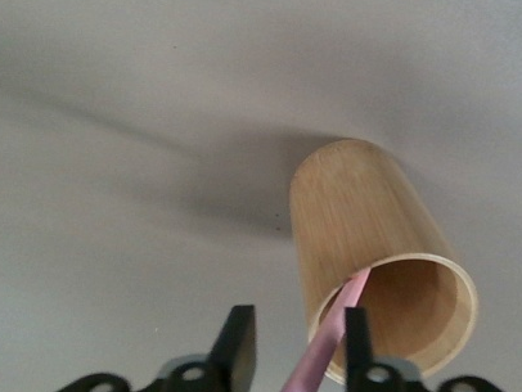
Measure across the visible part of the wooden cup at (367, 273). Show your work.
Real span ~ 14.1 cm
Endpoints: (301, 166), (430, 373)
Span in pixels = sqrt((430 - 301)**2 + (373 - 166)**2) = 244 px
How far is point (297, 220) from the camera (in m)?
0.284
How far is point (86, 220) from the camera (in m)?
0.318
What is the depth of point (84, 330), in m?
0.353
